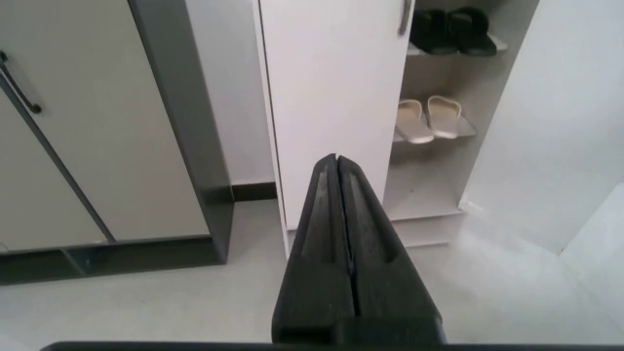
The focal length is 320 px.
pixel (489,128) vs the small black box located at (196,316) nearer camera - not visible
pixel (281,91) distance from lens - 65.4 cm
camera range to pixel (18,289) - 100.0 cm
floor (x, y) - (195,302)
